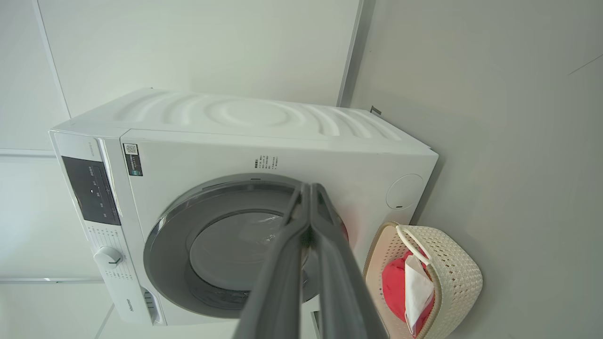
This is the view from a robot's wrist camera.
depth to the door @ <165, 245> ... 16.9 inches
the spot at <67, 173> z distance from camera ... 14.6 inches
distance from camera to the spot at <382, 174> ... 19.1 inches
